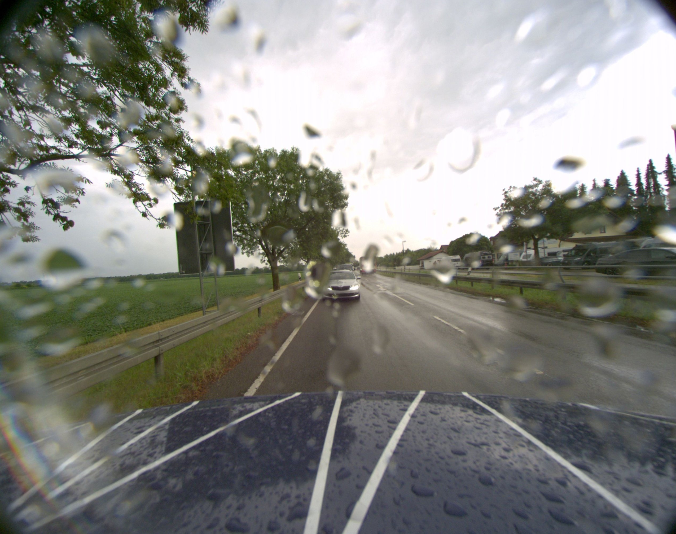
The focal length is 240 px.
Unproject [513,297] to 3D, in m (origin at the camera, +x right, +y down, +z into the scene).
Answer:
(7.52, 1.31, 10.20)

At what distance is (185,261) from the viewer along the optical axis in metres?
8.35

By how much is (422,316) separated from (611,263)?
532 inches

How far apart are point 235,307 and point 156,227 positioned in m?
13.5

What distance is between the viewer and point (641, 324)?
555 centimetres

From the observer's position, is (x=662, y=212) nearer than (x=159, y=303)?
No

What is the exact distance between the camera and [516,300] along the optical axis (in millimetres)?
9616

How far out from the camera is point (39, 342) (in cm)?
1094

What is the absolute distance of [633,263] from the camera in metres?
12.0

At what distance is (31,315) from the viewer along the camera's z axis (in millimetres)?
21032

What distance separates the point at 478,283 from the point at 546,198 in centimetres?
1933

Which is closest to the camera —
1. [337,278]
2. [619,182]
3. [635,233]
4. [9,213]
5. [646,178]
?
[9,213]

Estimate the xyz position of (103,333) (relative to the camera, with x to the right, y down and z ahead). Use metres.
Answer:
(-11.82, 3.39, 12.31)

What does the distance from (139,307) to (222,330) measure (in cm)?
2365

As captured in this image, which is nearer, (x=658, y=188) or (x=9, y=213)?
(x=9, y=213)

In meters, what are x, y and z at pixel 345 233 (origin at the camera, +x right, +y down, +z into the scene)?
(1.30, -5.88, 42.72)

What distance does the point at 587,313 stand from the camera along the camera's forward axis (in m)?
6.86

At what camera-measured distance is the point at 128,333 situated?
502 inches

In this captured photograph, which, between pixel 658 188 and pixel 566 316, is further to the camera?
pixel 658 188

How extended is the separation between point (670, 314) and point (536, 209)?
2306cm

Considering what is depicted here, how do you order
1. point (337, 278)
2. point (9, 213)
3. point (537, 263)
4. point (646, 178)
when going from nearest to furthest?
point (9, 213) < point (337, 278) < point (537, 263) < point (646, 178)

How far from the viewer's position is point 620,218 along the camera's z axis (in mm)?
34668

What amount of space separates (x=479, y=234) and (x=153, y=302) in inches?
2090
